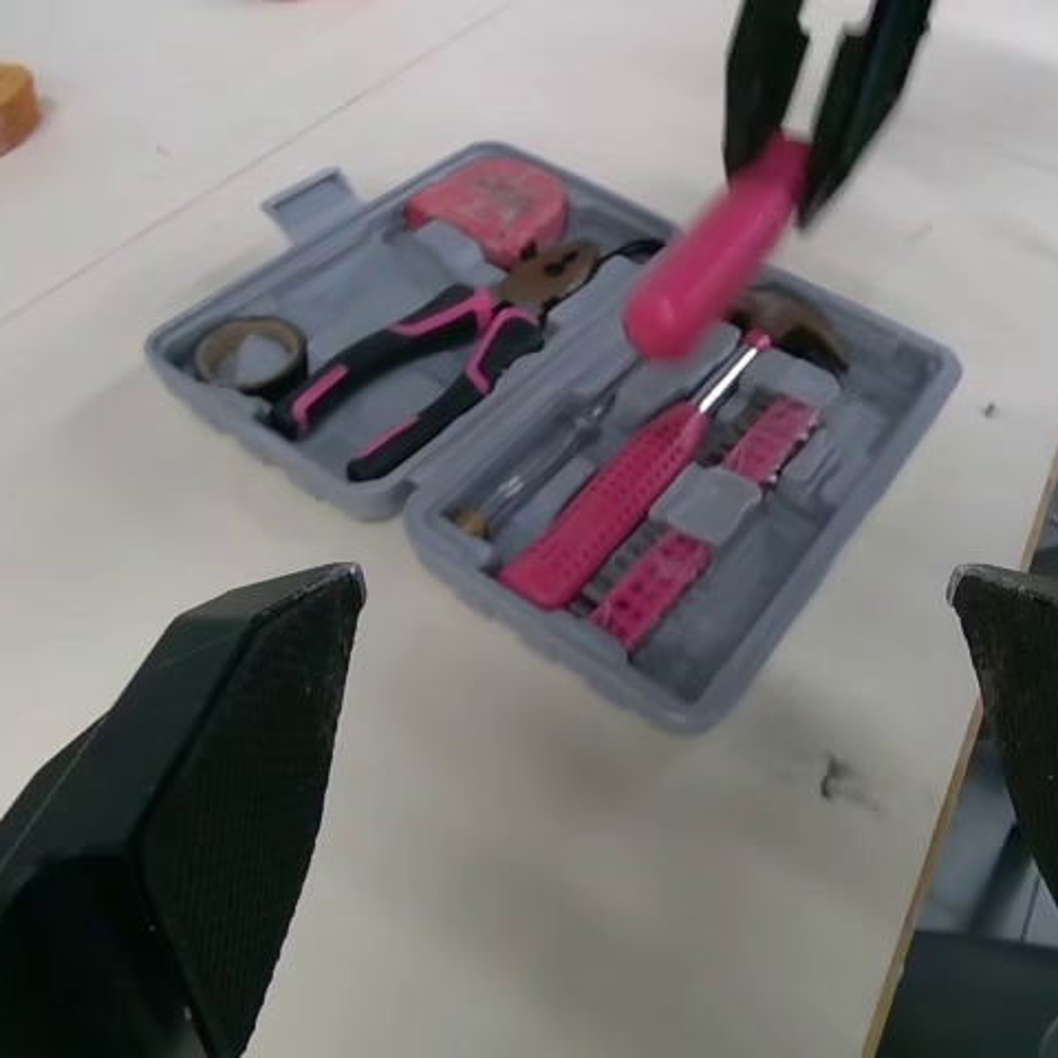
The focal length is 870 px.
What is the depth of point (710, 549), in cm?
27.5
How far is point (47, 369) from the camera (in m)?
0.324
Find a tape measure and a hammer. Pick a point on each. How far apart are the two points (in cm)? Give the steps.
Tape measure: pixel (481, 210), depth: about 37.3 cm
Hammer: pixel (638, 472), depth: about 29.2 cm
Difference in the image plane: about 13.3 cm
Depth difference = 37.3 - 29.2 = 8.1 cm
Straight-line distance = sqrt(difference in the image plane^2 + depth difference^2) = sqrt(13.3^2 + 8.1^2) = 15.6 cm
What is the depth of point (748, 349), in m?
0.336
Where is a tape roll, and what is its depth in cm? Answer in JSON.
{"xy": [241, 349], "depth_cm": 32.6}
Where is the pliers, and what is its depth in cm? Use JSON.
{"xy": [452, 406], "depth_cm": 31.0}
